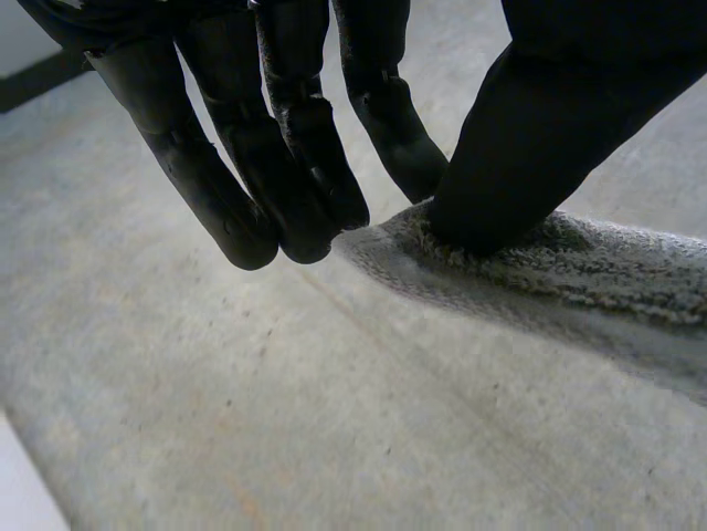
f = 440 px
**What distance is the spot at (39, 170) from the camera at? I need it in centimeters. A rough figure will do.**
107

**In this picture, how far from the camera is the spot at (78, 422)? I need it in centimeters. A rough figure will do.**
76

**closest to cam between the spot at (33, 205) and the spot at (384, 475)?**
spot at (384, 475)

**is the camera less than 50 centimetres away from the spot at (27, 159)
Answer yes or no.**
no

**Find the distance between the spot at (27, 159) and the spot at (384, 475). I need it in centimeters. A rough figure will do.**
114

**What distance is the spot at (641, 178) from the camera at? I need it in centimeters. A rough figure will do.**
96

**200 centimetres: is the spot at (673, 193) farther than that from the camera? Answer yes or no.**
no

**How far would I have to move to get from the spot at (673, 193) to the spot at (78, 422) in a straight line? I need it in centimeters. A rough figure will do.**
127

